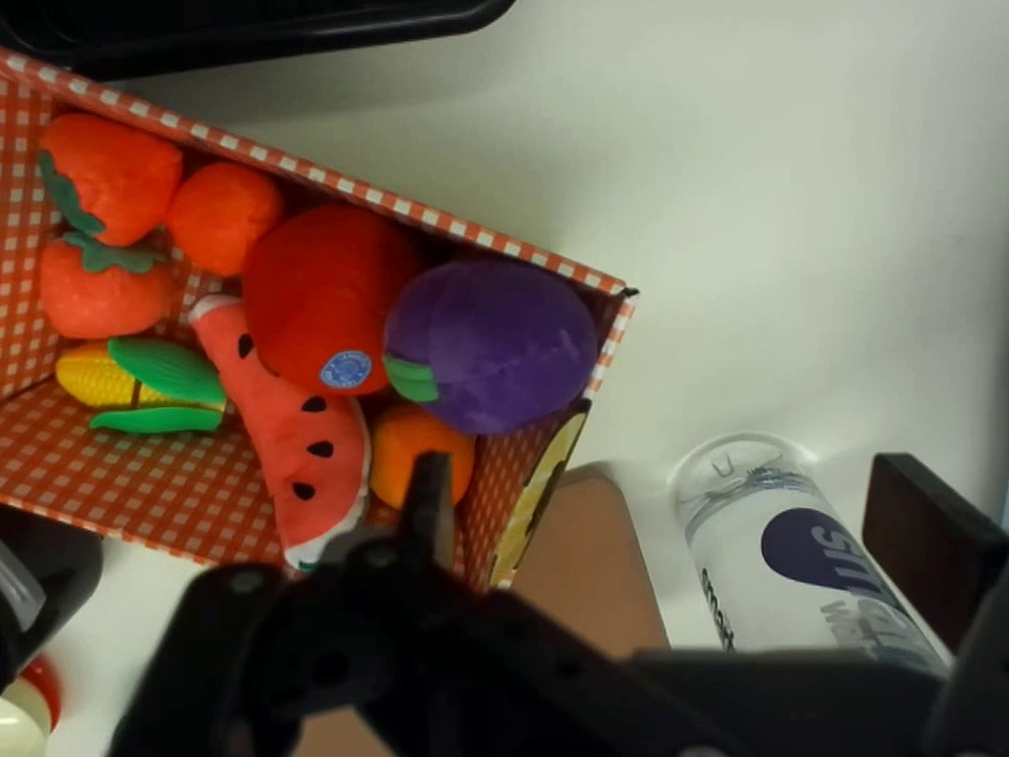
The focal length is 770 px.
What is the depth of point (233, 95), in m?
0.357
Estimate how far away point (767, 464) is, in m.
0.403
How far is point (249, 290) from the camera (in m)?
0.326
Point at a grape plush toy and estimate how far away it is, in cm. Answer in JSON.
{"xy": [492, 334], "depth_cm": 26.7}
